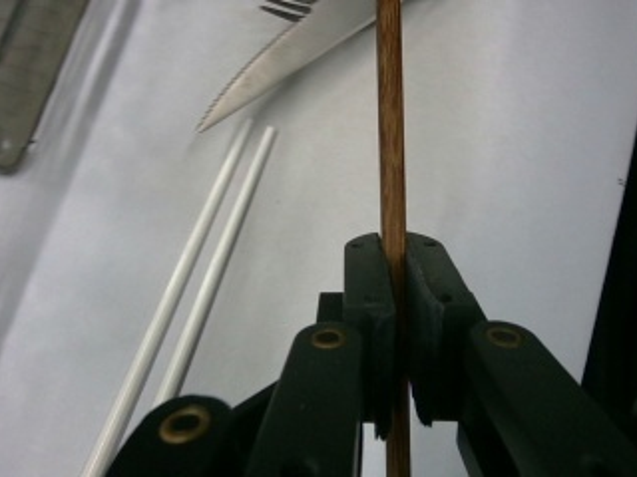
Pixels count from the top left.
Could you estimate how far the spot at (150, 362) is from the camera (centimeters)?
=> 18.7 cm
What's the as-the-crow-flies distance from the spot at (311, 90) to the spot at (468, 311) (centimeters)?
=> 15.2 cm
Say the depth of the spot at (371, 229). Report lengths in centimeters.
=> 18.6 cm
